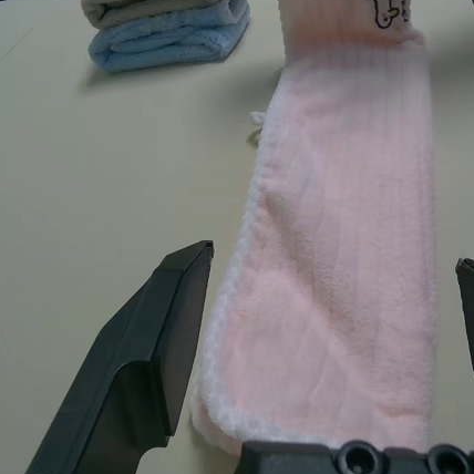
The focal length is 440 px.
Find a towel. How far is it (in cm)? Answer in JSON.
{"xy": [192, 35], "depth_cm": 44.2}
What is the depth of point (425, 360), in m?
0.197
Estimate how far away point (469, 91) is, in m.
0.337
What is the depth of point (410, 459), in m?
0.062
